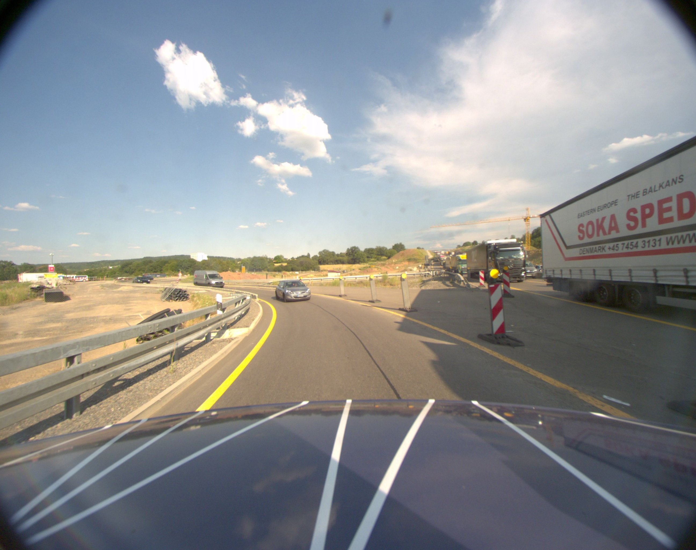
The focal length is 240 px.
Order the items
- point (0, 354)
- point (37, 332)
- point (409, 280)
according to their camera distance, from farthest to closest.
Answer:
point (409, 280) > point (37, 332) > point (0, 354)

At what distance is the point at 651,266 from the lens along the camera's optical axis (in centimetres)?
614

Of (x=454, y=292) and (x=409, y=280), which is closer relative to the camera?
(x=454, y=292)

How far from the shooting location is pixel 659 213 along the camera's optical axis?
5.84 m

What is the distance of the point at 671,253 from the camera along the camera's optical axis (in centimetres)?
562

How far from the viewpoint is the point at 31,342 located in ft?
38.9

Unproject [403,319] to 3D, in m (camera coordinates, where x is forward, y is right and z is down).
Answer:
(8.76, 1.93, 1.50)

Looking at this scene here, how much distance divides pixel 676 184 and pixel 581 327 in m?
3.71

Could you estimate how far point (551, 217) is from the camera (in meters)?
11.1

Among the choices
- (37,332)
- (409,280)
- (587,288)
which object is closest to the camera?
(587,288)

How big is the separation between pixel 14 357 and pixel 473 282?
3179 centimetres

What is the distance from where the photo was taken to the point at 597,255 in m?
8.12

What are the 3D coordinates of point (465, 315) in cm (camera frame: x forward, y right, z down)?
(879, 416, 137)

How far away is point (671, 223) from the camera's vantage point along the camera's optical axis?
18.3ft

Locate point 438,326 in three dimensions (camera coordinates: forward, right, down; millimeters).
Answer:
(7283, 2665, 1463)

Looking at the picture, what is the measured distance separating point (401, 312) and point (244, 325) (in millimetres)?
6229

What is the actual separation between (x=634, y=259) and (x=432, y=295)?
9.32 m

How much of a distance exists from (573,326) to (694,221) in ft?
10.2

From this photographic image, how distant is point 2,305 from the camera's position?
71.0 feet

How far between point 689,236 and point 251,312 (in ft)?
48.5

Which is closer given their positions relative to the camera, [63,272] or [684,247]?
[684,247]

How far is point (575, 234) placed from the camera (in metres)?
9.36

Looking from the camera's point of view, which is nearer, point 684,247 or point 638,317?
point 684,247
